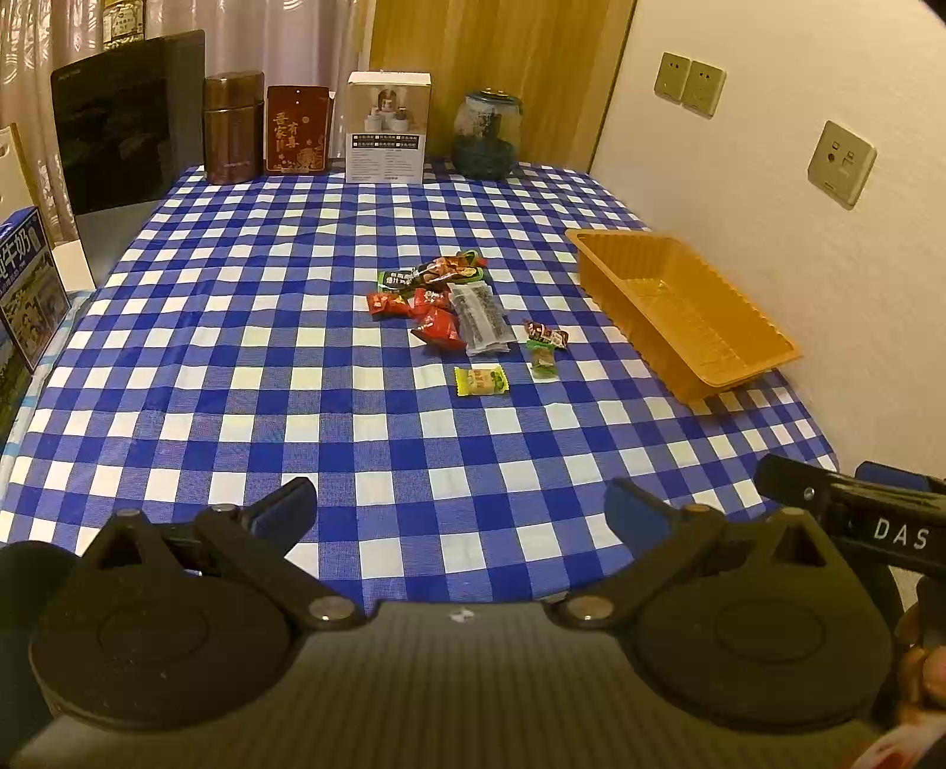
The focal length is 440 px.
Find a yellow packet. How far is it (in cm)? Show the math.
Pixel: (471, 380)
Edge pixels: (456, 382), (507, 379)
Span in pixels = sqrt((507 - 456)^2 + (382 - 379)^2) = 51 px
True span ≈ 4.6 cm
Distance = focal length * true span / span in pixels = 440 * 4.6 / 51 = 39.7 cm
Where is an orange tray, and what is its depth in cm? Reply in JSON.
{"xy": [695, 329], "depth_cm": 51.8}
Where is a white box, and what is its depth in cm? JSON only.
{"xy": [389, 105], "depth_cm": 59.8}
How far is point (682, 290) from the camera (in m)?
0.56
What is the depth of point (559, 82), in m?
0.74
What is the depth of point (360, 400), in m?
0.36
